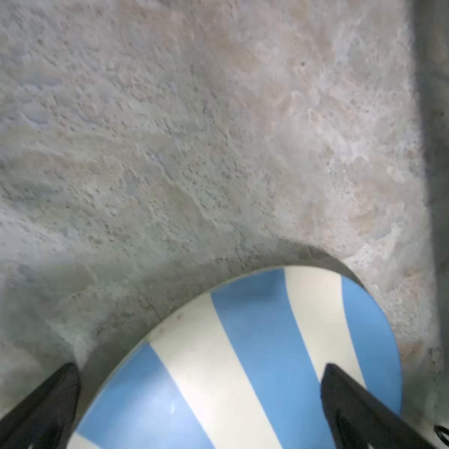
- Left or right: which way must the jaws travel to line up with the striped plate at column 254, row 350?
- right
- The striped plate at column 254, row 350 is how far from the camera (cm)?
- about 11.8 centimeters
